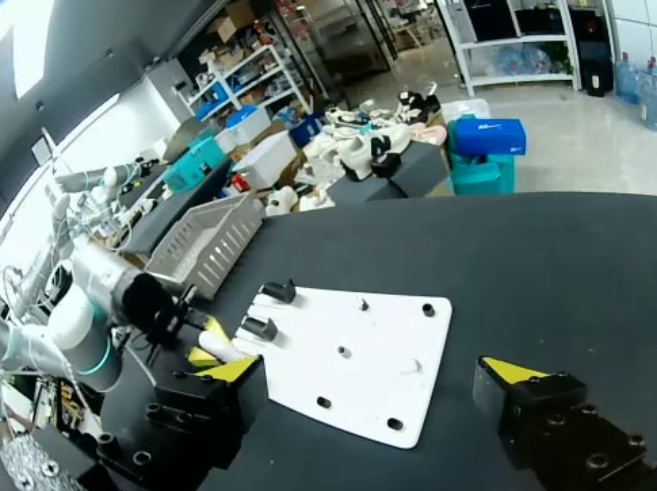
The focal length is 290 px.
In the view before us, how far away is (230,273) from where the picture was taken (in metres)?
0.561

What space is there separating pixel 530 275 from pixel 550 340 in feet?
0.258

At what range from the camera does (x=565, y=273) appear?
8.70 inches

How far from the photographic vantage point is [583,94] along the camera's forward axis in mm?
1574

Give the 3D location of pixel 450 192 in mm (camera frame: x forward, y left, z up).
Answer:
(1047, -478, 215)

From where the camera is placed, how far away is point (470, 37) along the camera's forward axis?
1.988 meters

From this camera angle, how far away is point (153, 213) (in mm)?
1849

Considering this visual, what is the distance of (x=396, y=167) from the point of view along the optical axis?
0.760 m

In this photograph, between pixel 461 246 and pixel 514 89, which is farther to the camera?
pixel 514 89

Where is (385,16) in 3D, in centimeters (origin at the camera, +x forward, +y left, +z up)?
(384.8, -82.0, 413.9)

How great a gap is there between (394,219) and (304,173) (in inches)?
36.20

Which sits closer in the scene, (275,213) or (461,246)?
(461,246)

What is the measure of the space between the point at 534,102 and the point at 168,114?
5.246m

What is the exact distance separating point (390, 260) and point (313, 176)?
872 millimetres

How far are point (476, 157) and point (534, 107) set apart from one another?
1.440 meters

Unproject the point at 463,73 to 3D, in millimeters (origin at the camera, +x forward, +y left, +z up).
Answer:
(2317, -1316, 1812)

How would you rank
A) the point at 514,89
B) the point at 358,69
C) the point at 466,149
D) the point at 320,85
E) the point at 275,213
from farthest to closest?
the point at 358,69 → the point at 320,85 → the point at 514,89 → the point at 466,149 → the point at 275,213

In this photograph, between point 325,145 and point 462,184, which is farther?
point 325,145

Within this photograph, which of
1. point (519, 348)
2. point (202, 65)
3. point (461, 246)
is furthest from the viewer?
point (202, 65)

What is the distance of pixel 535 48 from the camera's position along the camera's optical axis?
67.38 inches

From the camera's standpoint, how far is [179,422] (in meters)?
0.057

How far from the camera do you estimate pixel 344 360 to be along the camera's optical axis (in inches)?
11.40

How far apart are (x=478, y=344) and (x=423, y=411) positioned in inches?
3.30
